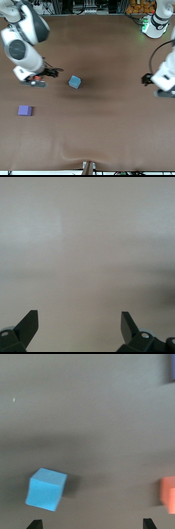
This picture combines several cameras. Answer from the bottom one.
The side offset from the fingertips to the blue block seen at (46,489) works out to 9.6 cm left.
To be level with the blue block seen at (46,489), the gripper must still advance 15.5 cm.
